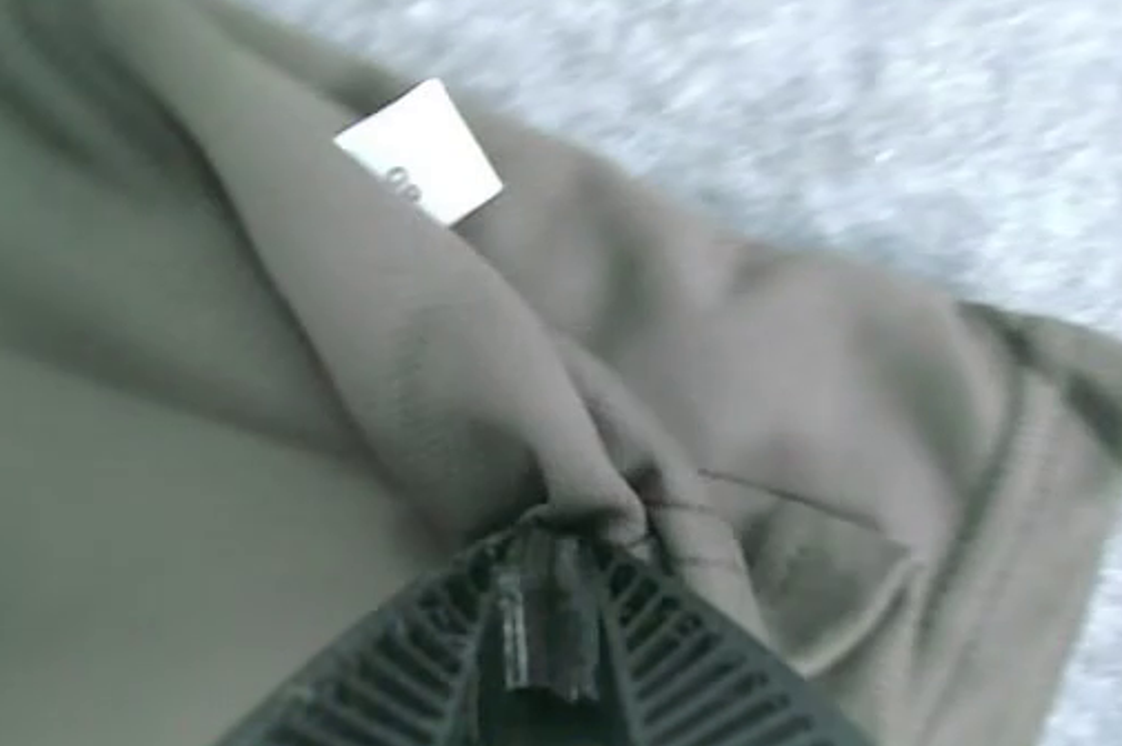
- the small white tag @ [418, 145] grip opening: 13 millimetres
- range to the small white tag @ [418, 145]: 139 millimetres
